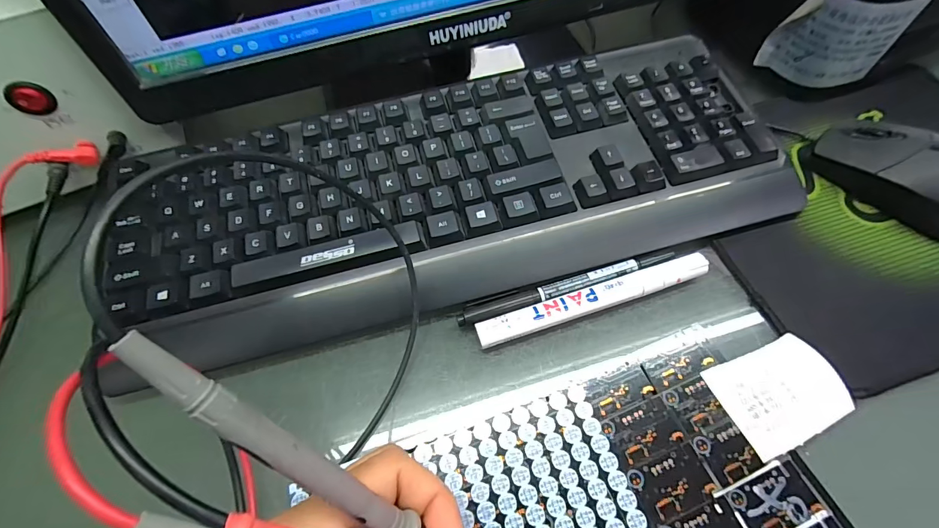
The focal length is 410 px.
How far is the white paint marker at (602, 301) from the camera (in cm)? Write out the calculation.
Edges: (478, 337), (707, 260)
Actual size across the line of sight ≈ 14.4 cm
Apparent size = √((707 - 478)² + (337 - 260)²) = 242 px
Distance from the camera = focal length × actual size / apparent size = 410 × 14.4 / 242 = 24.4 cm
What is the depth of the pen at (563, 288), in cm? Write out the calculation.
Edges: (456, 319), (670, 251)
Actual size across the line of sight ≈ 13.8 cm
Apparent size = √((670 - 456)² + (319 - 251)²) = 225 px
Distance from the camera = focal length × actual size / apparent size = 410 × 13.8 / 225 = 25.1 cm
